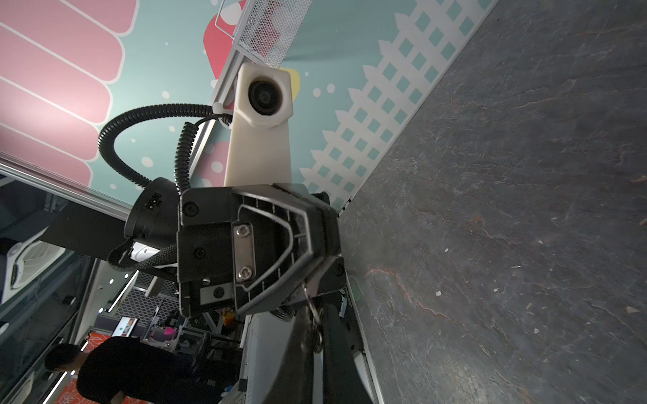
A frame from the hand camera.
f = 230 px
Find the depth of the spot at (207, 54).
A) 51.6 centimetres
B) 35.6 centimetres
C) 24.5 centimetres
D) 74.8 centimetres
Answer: A)
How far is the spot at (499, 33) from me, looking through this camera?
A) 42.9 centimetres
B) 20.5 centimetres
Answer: A)
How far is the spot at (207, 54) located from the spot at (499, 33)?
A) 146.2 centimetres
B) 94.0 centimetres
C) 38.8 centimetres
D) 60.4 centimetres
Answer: D)
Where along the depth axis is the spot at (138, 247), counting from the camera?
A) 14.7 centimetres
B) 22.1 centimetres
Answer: B)
